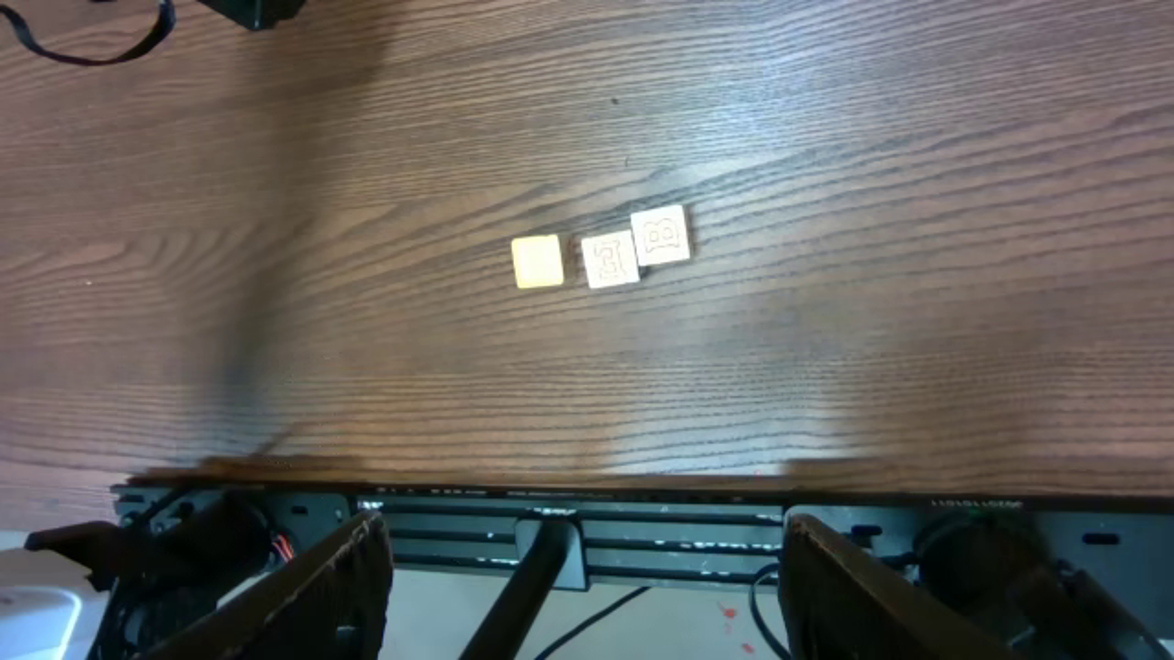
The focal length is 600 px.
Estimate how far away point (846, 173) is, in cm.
32.9
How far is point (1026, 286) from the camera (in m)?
0.32
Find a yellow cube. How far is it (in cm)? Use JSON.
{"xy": [536, 248], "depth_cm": 35.4}
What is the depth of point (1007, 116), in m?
0.30
